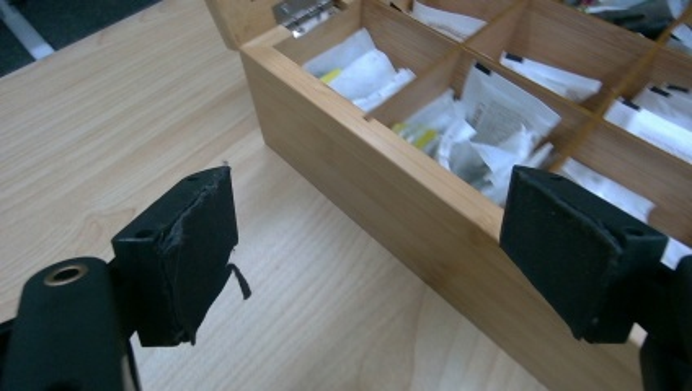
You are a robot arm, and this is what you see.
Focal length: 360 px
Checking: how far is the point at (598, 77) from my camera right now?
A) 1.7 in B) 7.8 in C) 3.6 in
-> B) 7.8 in
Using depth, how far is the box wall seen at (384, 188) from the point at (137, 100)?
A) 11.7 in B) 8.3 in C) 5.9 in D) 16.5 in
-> B) 8.3 in
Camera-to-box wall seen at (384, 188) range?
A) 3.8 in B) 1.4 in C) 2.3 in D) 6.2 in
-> D) 6.2 in
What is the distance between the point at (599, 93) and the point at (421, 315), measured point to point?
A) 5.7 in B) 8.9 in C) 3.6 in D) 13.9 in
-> A) 5.7 in
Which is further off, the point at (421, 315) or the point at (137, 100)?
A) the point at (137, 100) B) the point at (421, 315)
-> A) the point at (137, 100)
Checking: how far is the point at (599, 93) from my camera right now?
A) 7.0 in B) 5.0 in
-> A) 7.0 in
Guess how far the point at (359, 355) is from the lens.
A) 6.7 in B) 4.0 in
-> A) 6.7 in
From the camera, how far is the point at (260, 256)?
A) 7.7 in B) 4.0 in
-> A) 7.7 in
